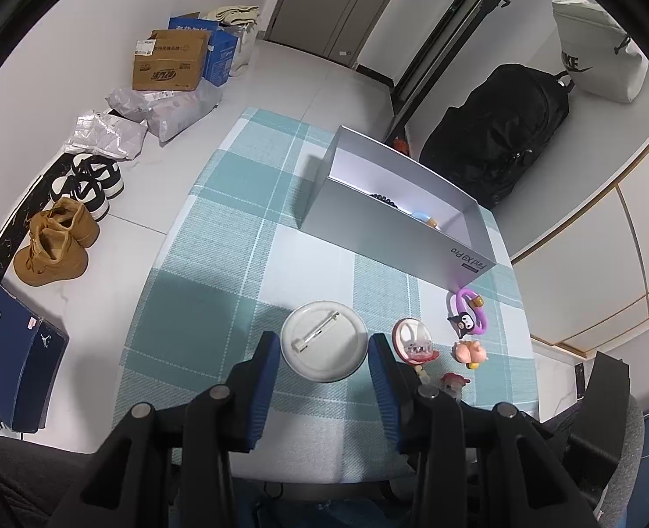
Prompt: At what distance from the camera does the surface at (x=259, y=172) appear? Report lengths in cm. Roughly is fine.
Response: 25 cm.

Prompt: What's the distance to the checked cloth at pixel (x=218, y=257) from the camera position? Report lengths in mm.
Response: 187 mm.

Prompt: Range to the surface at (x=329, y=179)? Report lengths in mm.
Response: 184 mm.

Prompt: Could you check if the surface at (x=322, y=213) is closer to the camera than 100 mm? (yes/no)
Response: No.

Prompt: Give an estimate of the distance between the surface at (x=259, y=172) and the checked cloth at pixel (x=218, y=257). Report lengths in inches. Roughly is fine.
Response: 4 in.

